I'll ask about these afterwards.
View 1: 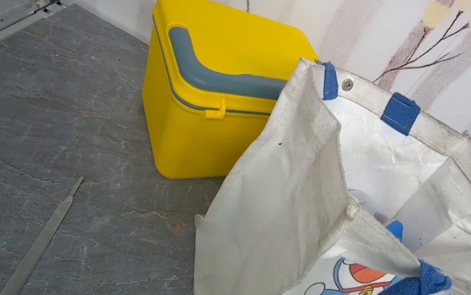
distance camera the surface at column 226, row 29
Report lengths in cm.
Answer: 36.1cm
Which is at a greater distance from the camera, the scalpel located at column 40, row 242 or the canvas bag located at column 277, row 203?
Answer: the scalpel
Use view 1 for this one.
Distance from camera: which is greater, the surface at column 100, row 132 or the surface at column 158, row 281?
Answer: the surface at column 100, row 132
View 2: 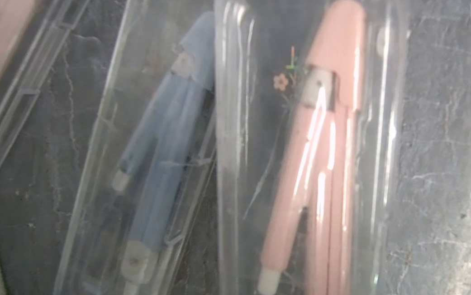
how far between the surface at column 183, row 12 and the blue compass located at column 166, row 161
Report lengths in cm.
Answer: 5.4cm
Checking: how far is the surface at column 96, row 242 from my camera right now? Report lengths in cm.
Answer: 14.8cm
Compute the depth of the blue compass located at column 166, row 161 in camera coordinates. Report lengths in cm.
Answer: 13.2cm
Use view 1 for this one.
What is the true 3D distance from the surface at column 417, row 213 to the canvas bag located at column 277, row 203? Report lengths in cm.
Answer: 22.4cm
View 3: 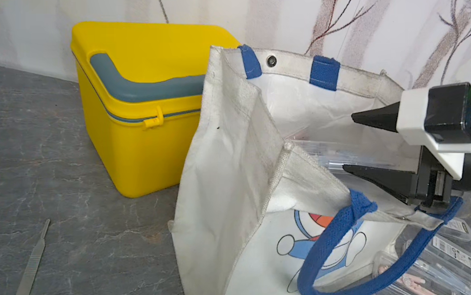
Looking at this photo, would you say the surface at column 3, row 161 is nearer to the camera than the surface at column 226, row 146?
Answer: no
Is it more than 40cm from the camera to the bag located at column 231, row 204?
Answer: no
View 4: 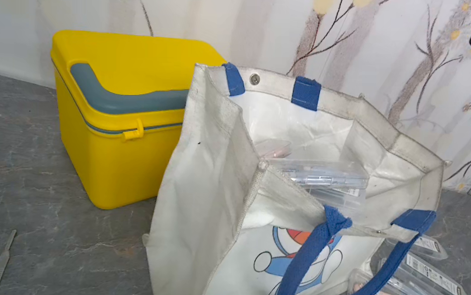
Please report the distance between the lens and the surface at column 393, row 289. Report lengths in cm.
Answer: 42.2cm
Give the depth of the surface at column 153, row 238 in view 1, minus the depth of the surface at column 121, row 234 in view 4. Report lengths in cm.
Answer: -5.3cm
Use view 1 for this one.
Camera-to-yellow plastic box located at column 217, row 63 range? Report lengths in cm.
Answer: 31.4cm
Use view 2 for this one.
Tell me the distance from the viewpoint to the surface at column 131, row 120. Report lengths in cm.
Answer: 13.6cm
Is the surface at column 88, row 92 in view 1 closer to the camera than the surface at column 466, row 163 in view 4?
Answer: yes
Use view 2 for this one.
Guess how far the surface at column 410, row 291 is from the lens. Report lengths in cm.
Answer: 10.1cm
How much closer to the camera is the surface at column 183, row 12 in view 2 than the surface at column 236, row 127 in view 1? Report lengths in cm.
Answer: 21.4cm
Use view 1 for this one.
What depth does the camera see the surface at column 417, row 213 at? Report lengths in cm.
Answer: 34.6cm
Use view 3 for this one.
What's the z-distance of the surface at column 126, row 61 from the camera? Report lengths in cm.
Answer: 36.2cm
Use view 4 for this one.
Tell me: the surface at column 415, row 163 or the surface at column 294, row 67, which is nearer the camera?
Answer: the surface at column 415, row 163
